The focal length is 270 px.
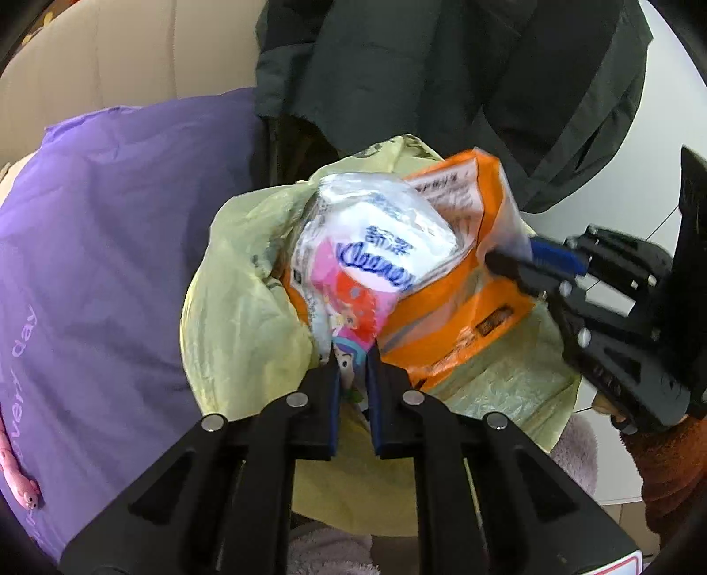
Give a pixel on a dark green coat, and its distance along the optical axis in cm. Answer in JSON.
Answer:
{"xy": [442, 75], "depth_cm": 25.2}

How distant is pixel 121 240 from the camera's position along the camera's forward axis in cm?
16.7

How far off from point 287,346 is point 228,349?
0.028 meters

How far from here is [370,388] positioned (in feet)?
0.273

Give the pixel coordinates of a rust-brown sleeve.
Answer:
[672,469]

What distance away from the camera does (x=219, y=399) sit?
105 mm

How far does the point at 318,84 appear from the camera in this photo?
291mm

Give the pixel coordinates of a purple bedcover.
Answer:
[111, 248]

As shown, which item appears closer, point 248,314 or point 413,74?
point 248,314

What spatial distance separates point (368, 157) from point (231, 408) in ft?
0.559

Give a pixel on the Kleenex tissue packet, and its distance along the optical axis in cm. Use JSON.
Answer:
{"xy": [371, 274], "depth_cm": 8.8}

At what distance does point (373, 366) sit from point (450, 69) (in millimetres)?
354

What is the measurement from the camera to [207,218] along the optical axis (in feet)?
0.652

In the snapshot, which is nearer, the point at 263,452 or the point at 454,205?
the point at 263,452

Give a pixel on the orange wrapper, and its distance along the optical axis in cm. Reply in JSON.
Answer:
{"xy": [446, 319], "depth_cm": 14.7}

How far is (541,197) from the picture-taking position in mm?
365

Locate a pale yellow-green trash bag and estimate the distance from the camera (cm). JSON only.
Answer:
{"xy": [239, 319], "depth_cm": 10.3}

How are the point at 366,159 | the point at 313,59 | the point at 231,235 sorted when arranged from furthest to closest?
the point at 313,59 > the point at 366,159 > the point at 231,235

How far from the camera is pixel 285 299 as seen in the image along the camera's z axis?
0.357 ft

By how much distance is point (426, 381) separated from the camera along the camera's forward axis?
14.7 cm

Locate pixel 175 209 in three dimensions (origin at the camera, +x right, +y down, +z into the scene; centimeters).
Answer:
(-15.2, -6.4, 19.4)

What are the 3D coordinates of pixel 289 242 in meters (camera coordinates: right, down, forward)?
(-0.030, -0.020, 0.132)

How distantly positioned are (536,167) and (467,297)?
0.901 ft
